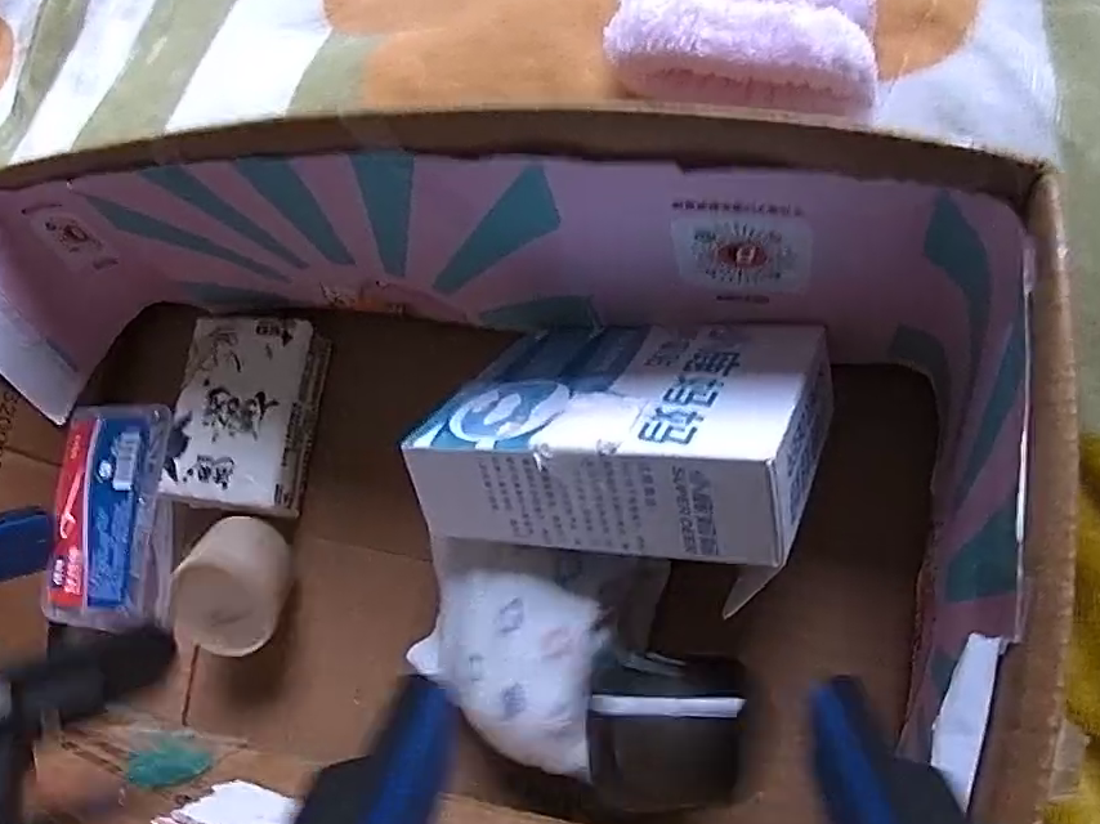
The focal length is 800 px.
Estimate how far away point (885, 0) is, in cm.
20.4
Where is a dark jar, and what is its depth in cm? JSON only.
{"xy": [670, 733], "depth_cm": 15.8}
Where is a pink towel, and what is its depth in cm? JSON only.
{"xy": [747, 31], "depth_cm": 19.3}
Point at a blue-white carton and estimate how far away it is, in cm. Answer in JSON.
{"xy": [625, 443], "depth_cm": 14.7}
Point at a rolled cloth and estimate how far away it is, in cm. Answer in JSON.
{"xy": [528, 662], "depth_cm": 17.1}
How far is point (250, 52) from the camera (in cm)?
25.2
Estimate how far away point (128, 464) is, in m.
0.202
